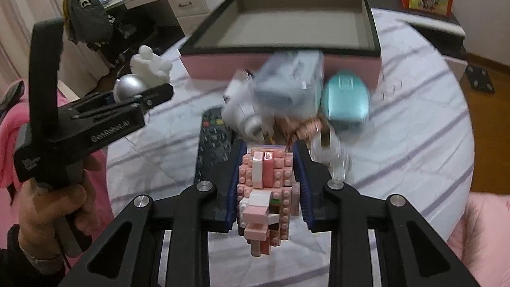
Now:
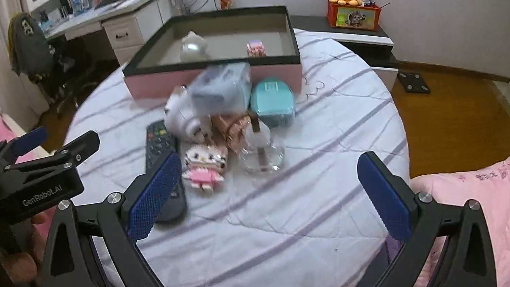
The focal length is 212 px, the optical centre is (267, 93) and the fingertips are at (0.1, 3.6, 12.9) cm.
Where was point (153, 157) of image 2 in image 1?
[207, 150]
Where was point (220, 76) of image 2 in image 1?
[288, 70]
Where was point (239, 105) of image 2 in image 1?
[309, 109]
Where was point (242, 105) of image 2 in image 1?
[311, 109]
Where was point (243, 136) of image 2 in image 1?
[309, 147]
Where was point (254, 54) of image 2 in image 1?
[328, 41]
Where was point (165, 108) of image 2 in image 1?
[224, 95]
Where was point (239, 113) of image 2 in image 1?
[307, 116]
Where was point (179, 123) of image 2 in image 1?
[237, 118]
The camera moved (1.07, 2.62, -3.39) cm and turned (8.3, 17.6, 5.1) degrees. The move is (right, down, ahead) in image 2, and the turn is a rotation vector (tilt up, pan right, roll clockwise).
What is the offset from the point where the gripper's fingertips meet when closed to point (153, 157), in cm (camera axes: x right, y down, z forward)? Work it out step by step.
In image 1: (207, 150)
Lens distortion: too large to triangulate
Depth by eye ≈ 21.5 cm
Right of the camera ≈ -13.4 cm
Down from the camera ≈ 7.5 cm
Offset = (right, down, depth) - fingertips = (-13.4, 7.5, 21.5) - (0.1, 3.6, 12.9) = (-13.5, 3.9, 8.6) cm
Between the fingers? no
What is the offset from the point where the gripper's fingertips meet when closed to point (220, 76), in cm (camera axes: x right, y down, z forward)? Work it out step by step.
In image 1: (288, 70)
Lens distortion: small
Without the rotation = (288, 70) rotated by (-8.3, -17.6, -5.1) degrees = (221, 102)
Parallax in y = 102 - 76 = 26 px
Pixels from centre = 102 - 93 = 9 px
Depth = (focal length · move down - pixels from centre · move ahead) / parallax = (212 · 2.62 - 9 · (-3.39)) / 26 = (555.44 - (-30.51)) / 26 = 585.95 / 26 = 22.5 cm
Right of the camera ≈ -5.2 cm
Down from the camera ≈ -1.8 cm
Offset = (right, down, depth) - fingertips = (-5.2, -1.8, 22.5) - (0.1, 3.6, 12.9) = (-5.3, -5.4, 9.6) cm
Between the fingers? no
